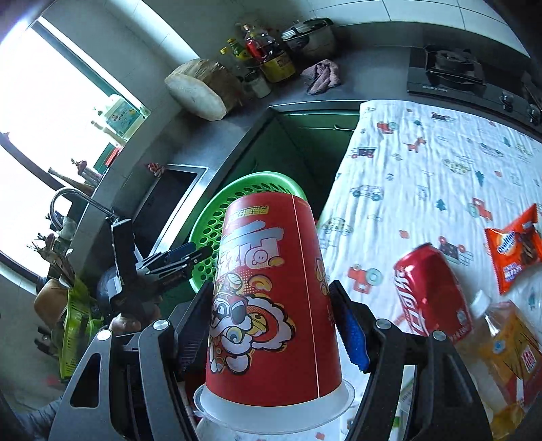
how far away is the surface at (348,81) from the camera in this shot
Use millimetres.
473 mm.
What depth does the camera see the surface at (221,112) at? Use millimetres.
The camera is 694 mm from the surface at (221,112).
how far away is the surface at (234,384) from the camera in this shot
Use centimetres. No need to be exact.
Somewhere near 7 cm.
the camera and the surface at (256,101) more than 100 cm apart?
No
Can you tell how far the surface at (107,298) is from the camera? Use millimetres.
It's 566 mm away.
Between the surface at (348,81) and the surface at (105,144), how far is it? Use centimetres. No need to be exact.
It's about 106 cm.
